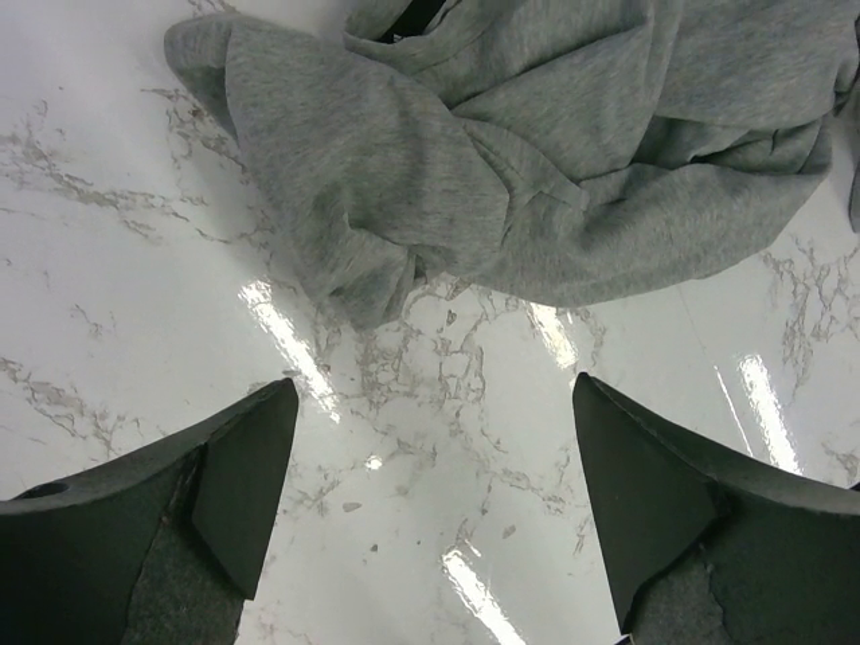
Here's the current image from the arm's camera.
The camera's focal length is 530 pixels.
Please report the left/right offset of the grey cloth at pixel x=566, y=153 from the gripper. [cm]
6.7 to the right
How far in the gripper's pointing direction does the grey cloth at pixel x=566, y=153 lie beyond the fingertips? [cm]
15.6
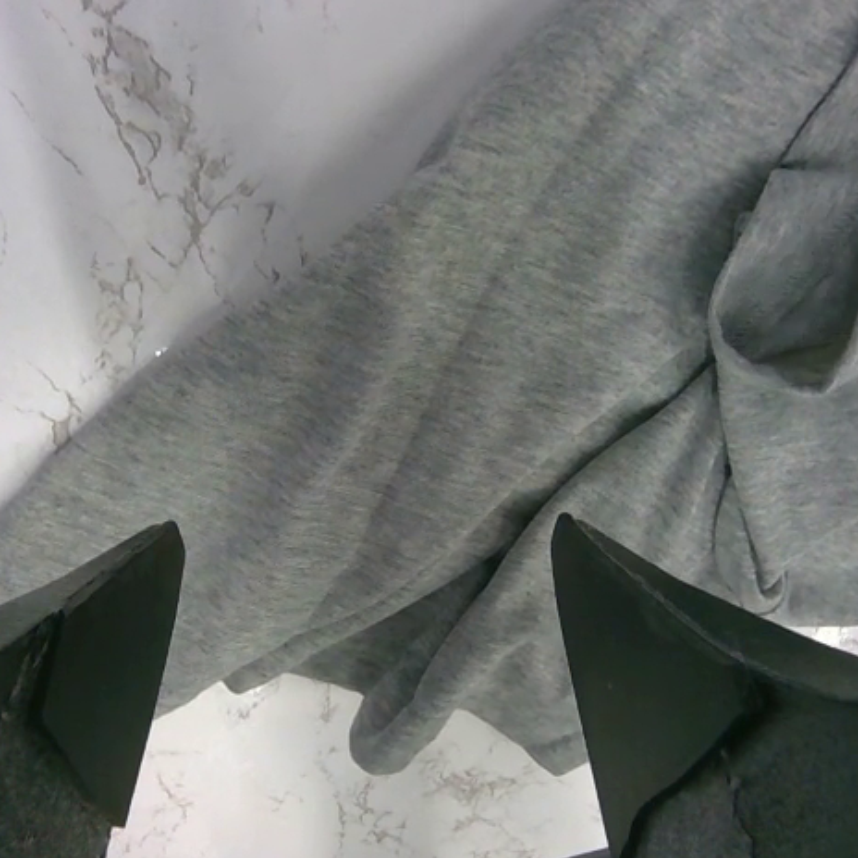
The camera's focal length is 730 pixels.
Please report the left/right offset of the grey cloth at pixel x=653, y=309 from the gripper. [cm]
8.0 to the right
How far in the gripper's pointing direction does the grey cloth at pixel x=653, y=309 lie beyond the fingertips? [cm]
7.5
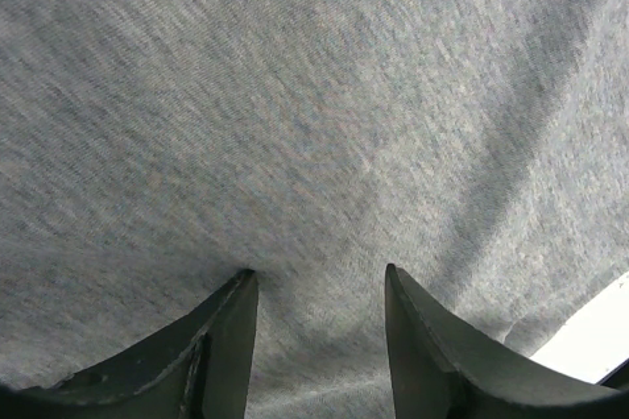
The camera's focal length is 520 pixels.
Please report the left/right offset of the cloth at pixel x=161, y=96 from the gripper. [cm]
3.4 to the left
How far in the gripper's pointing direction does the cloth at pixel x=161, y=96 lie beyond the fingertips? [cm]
1.3
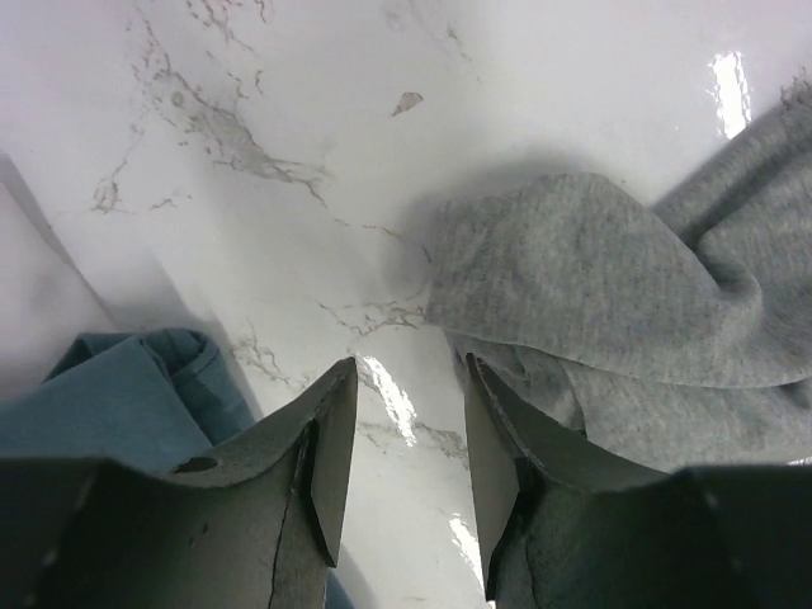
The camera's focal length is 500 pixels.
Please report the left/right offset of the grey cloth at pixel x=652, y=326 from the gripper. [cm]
7.8 to the right
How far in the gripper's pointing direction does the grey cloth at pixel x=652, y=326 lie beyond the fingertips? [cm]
1.5
